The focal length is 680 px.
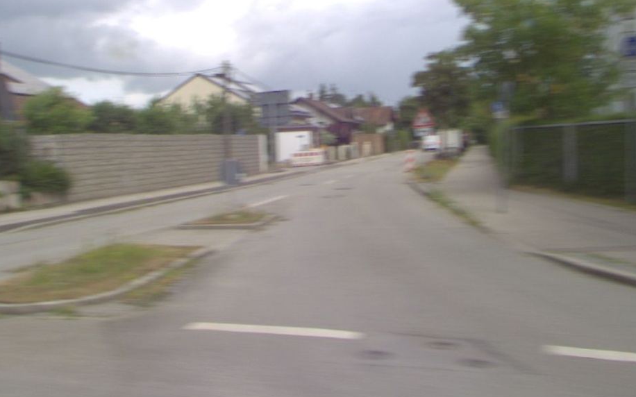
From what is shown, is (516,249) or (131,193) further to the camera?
(131,193)

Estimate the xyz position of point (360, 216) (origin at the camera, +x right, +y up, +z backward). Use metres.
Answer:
(0.98, -0.39, -15.95)

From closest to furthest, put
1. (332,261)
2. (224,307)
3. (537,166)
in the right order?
1. (224,307)
2. (332,261)
3. (537,166)

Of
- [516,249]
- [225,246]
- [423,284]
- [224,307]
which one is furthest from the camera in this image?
[225,246]

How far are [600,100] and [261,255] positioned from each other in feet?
37.4

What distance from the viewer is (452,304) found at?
6.81m

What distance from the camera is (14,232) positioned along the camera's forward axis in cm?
1459

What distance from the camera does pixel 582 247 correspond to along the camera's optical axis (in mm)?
10271

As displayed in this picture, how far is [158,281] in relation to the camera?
328 inches

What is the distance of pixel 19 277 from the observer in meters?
8.43

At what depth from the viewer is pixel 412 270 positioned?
8.80m

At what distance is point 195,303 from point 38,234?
8.61 metres

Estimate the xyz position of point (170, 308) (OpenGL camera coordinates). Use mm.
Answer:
(-1545, -1103, -7049)

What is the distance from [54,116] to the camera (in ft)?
70.1

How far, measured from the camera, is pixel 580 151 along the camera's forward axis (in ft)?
55.6

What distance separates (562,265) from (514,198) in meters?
8.85

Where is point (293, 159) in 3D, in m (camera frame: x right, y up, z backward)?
(-1.86, 2.71, -50.07)

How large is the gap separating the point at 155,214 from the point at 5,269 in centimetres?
842

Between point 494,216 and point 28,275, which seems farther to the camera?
point 494,216

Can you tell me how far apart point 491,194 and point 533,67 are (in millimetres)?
3509

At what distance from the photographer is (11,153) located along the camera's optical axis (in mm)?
19032

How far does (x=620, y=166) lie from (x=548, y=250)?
6308 millimetres

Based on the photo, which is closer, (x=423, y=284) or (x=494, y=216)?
(x=423, y=284)
